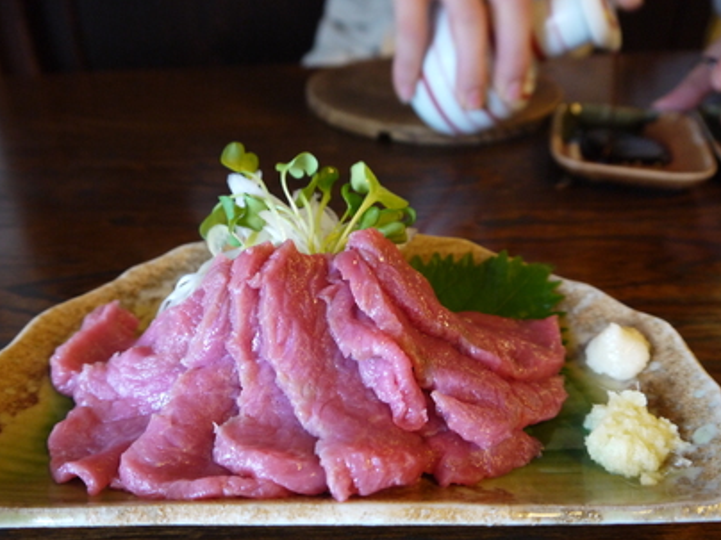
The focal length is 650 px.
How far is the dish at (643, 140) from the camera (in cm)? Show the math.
Edges: (549, 137), (716, 158)
Physical size ≈ 10.0 cm
Apparent size = √((716 - 549)² + (158 - 137)²) = 168 px
Depth = focal length · physical size / apparent size = 650 · 10.0 / 168 = 38.7 cm
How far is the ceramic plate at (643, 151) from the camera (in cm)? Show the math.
Edges: (549, 136), (715, 157)
Physical size ≈ 10.0 cm
Apparent size = √((715 - 549)² + (157 - 136)²) = 167 px
Depth = focal length · physical size / apparent size = 650 · 10.0 / 167 = 38.9 cm
